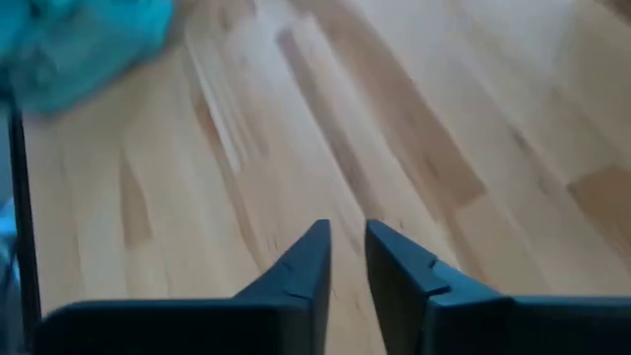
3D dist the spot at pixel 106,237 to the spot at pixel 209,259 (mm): 118
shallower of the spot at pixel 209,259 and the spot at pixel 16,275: spot at pixel 209,259
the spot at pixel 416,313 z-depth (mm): 63
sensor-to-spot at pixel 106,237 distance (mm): 308
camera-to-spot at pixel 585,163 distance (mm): 221
